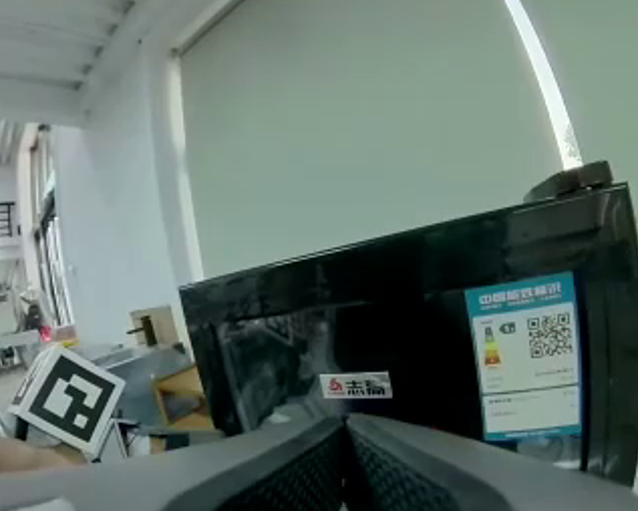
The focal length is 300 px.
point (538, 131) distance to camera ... 31 inches
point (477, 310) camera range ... 7 inches
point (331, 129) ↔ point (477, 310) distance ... 45 inches
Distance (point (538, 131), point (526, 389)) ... 38 inches
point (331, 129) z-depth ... 46 inches
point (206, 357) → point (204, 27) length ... 77 inches
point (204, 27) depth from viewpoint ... 60 inches
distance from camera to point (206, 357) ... 12 inches
